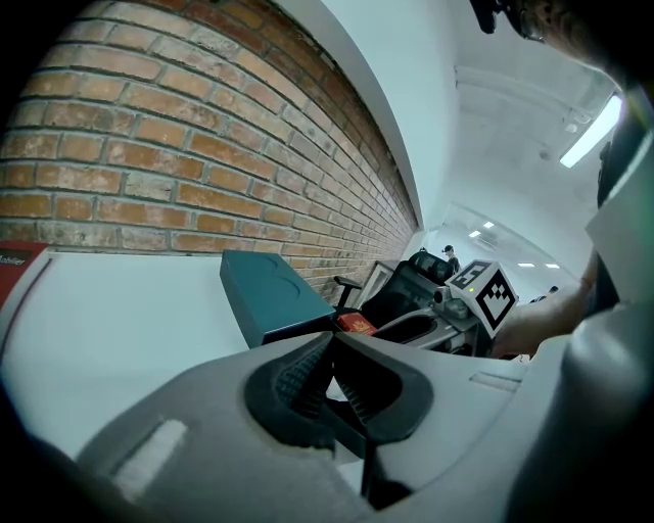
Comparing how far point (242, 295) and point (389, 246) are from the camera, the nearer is point (242, 295).
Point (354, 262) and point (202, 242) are 94.8 cm apart.
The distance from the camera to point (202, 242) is 34.4 cm.
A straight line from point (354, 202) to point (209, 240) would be 66.1 cm long.
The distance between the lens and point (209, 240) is 35.7 cm.
